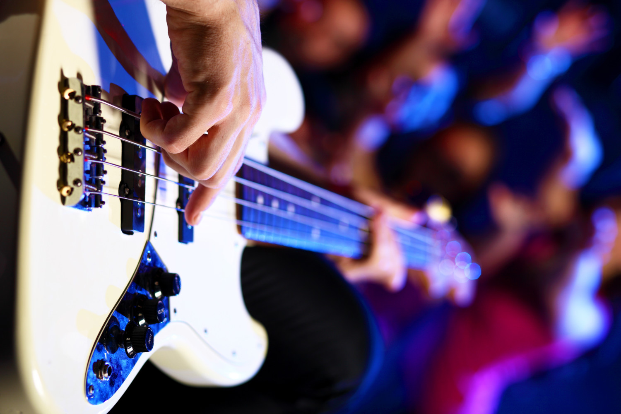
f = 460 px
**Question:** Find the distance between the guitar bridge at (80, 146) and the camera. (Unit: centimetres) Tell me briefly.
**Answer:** The guitar bridge at (80, 146) has a depth from the camera of 29.5 centimetres.

